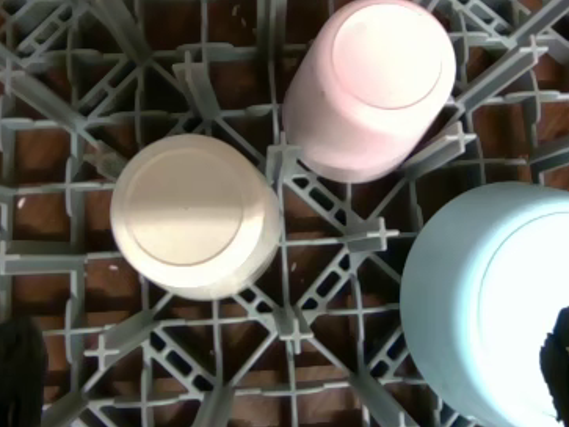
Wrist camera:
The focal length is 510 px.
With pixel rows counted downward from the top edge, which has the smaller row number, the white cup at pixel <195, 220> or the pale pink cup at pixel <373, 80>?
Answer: the pale pink cup
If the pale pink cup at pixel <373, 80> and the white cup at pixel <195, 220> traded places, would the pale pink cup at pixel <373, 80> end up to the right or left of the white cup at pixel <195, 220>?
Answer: left
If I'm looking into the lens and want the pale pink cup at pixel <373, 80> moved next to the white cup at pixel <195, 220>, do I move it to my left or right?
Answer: right
